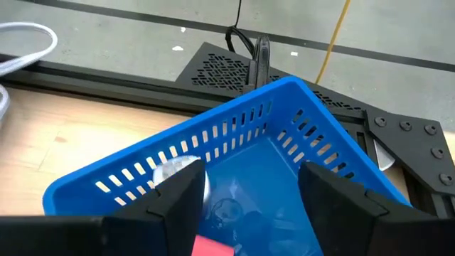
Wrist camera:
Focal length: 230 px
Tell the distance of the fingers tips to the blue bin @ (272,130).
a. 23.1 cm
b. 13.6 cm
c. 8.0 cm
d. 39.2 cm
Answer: c
